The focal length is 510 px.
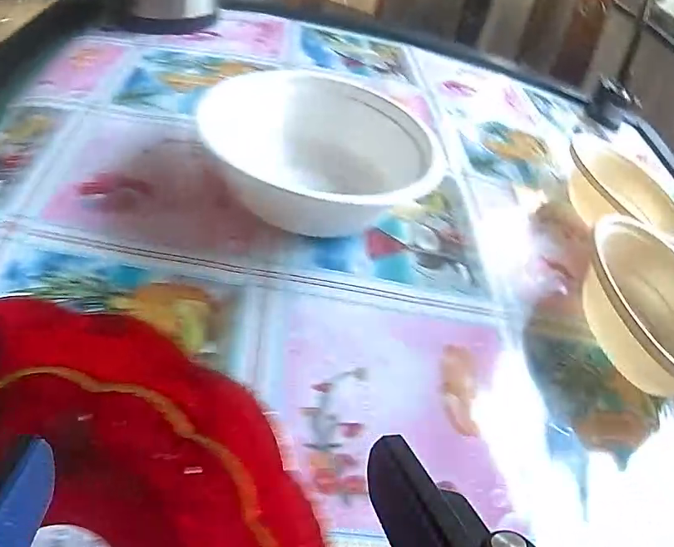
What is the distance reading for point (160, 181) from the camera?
306mm

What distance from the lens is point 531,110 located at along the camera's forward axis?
1.877ft

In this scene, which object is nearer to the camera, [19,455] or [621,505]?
[19,455]

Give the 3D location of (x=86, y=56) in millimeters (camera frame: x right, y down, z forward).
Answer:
(-220, -209, 406)

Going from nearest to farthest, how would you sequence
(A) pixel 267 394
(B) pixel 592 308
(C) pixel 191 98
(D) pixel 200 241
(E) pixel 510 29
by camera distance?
(A) pixel 267 394
(D) pixel 200 241
(B) pixel 592 308
(C) pixel 191 98
(E) pixel 510 29

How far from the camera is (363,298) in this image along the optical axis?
281mm

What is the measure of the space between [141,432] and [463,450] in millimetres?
149

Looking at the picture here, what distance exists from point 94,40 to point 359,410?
436mm

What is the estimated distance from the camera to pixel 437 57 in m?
0.60

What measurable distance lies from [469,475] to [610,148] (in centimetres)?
38.6

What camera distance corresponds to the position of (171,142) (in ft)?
1.11

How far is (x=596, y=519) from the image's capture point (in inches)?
8.87

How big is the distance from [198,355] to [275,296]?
2.17 inches

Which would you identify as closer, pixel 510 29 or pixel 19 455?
pixel 19 455

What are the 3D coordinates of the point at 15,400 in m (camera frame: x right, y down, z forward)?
(-0.124, 0.050, 0.167)

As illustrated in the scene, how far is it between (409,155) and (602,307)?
154 mm

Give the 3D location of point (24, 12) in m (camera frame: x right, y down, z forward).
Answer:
(-1.205, -1.126, 1.627)

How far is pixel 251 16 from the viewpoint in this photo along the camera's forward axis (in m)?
0.56

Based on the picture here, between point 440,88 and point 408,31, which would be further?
point 408,31

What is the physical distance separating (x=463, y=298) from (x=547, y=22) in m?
1.69

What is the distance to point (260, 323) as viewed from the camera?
25.1 centimetres

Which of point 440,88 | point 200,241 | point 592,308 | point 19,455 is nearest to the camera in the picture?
point 19,455

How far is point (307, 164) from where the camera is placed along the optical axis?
0.36 metres
